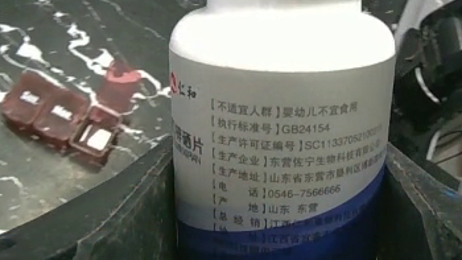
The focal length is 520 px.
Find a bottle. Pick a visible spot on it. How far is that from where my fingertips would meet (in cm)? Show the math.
Where the fingertips would meet: pixel (278, 150), depth ≈ 14.9 cm
Bottle: pixel (275, 124), depth ≈ 9.8 cm
Ahead = object depth - fingertip depth = 9.8 - 14.9 = -5.1 cm
Right of the fingertips ≈ 0.0 cm
Down from the fingertips ≈ -1.1 cm
Total distance = sqrt(ahead^2 + right^2 + down^2) = sqrt((-5.1)^2 + 0.0^2 + (-1.1)^2) = 5.2 cm
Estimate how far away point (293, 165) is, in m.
0.10
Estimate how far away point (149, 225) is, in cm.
10.4
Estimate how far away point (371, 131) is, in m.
0.11
